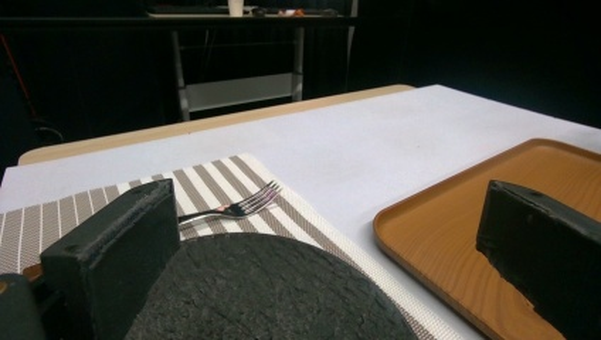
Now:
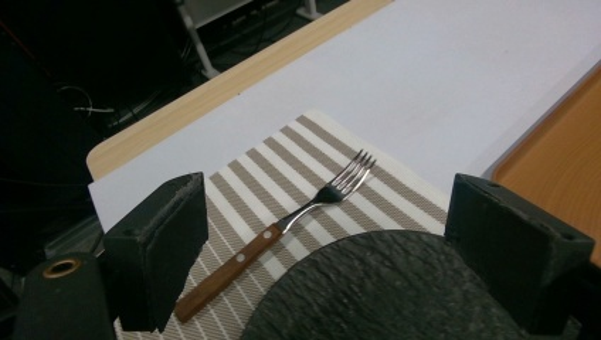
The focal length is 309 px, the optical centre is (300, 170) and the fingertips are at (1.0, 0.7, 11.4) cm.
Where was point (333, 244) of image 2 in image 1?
[209, 236]
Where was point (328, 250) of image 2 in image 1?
[202, 238]
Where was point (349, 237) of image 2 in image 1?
[226, 233]
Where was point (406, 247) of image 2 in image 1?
[269, 243]
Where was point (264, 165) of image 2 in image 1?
[184, 181]
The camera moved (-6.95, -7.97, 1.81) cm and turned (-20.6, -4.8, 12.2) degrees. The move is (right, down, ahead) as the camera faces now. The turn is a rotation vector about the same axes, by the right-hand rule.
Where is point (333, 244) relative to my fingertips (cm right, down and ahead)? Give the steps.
In image 1: (209, 236)
Lens distortion: small
Without the rotation = (209, 236) rotated by (20.6, 4.8, -12.2) degrees = (242, 139)
Disparity in y = 139 - 244 = -105 px
Pixels from centre = 139 - 170 = -31 px
Depth = (focal length * move down - pixels from centre * move ahead) / disparity = (309 * (-7.97) - (-31) * 1.81) / (-105) = (-2462.73 - (-56.11)) / (-105) = -2406.62 / (-105) = 22.9 cm
Right of the camera = (x - centre x) * depth / focal length = (333 - 300) * 22.9 / 309 = 2.4 cm
Down from the camera = (y - centre y) * depth / focal length = (244 - 170) * 22.9 / 309 = 5.5 cm
From the fingertips = (right, down, depth) - fingertips = (2.4, 5.5, 22.9) - (1.0, 0.7, 11.4) = (1.4, 4.8, 11.5) cm
Would the fingertips close on that exact spot? no
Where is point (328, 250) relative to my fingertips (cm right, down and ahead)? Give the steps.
In image 1: (202, 238)
Lens distortion: small
Without the rotation = (202, 238) rotated by (20.6, 4.8, -12.2) degrees = (236, 142)
Disparity in y = 142 - 250 = -108 px
Pixels from centre = 142 - 170 = -28 px
Depth = (focal length * move down - pixels from centre * move ahead) / disparity = (309 * (-7.97) - (-28) * 1.81) / (-108) = (-2462.73 - (-50.68)) / (-108) = -2412.05 / (-108) = 22.3 cm
Right of the camera = (x - centre x) * depth / focal length = (328 - 300) * 22.3 / 309 = 2.0 cm
Down from the camera = (y - centre y) * depth / focal length = (250 - 170) * 22.3 / 309 = 5.8 cm
From the fingertips = (right, down, depth) - fingertips = (2.0, 5.8, 22.3) - (1.0, 0.7, 11.4) = (1.0, 5.1, 10.9) cm
Would the fingertips close on that exact spot? no
